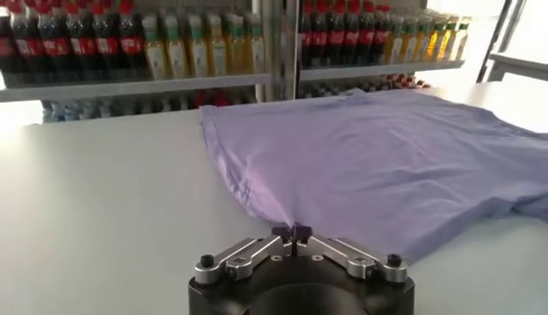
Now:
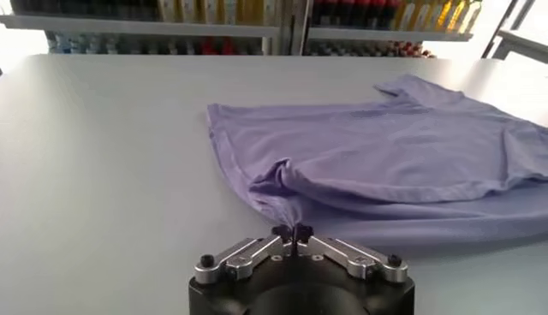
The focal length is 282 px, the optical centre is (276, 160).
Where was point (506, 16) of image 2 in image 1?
[494, 40]
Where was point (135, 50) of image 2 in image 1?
[129, 110]
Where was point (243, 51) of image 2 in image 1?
[237, 100]
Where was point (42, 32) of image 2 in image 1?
[38, 101]
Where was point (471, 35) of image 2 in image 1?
[462, 61]
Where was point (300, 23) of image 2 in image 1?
[290, 67]
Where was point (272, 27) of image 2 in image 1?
[264, 74]
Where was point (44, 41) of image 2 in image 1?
[40, 110]
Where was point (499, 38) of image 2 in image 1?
[491, 62]
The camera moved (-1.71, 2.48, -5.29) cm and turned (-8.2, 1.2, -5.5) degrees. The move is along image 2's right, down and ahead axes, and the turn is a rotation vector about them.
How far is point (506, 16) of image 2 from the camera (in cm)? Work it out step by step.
In image 1: (494, 40)
Lens distortion: small
Corrected for the turn = (494, 40) rotated by (8.2, -1.2, 5.5) degrees = (512, 15)
Disparity in x = 512 − 506 = 6 px, too small to triangulate
Depth ≈ 124.0 cm
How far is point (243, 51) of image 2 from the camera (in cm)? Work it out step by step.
In image 1: (237, 100)
Lens distortion: small
Corrected for the turn = (237, 100) rotated by (8.2, -1.2, 5.5) degrees = (237, 52)
Disparity in x = 237 − 243 = -6 px, too small to triangulate
Depth ≈ 123.7 cm
